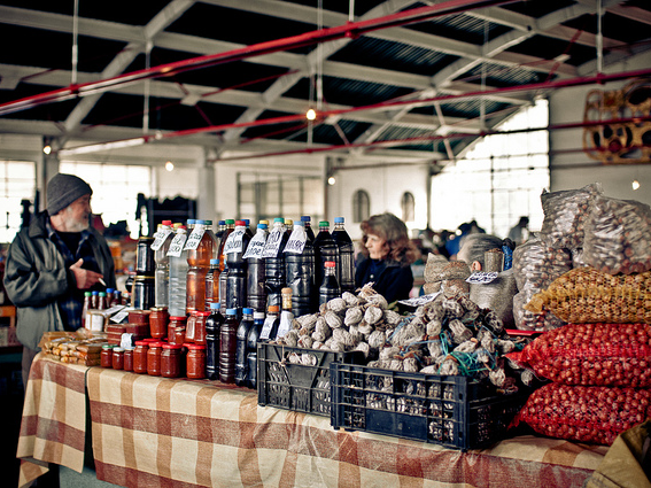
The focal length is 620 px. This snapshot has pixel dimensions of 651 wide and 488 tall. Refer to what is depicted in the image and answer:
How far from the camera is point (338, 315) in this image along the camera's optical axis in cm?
223

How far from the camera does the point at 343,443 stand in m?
2.01

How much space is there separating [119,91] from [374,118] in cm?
674

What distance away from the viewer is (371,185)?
20.6m

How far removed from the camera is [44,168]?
13.2 m

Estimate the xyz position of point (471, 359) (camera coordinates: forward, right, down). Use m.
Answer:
(1.84, 0.43, 0.34)

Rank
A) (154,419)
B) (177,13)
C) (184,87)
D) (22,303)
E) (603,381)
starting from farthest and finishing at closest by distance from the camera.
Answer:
(184,87), (177,13), (22,303), (154,419), (603,381)

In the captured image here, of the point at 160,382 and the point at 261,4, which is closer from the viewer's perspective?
the point at 160,382

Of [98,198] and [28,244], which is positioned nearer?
[28,244]

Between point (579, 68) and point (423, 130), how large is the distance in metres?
4.55

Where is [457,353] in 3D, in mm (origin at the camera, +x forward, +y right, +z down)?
(1857, 392, 324)

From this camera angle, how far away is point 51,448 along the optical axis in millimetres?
3252

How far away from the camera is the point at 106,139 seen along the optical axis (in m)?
14.0

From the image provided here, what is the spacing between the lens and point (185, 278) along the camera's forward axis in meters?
3.09

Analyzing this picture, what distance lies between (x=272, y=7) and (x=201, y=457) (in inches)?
361

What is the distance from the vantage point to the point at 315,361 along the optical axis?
208 cm

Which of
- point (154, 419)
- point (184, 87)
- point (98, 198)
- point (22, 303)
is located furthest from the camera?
point (98, 198)

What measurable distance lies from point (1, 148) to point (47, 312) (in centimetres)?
1065

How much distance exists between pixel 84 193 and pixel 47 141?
10097mm

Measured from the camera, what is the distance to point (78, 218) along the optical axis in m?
4.14

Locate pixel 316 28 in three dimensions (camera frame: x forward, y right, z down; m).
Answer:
(11.30, -0.17, -3.91)

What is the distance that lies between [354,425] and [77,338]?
217cm

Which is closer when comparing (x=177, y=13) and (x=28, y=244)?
(x=28, y=244)
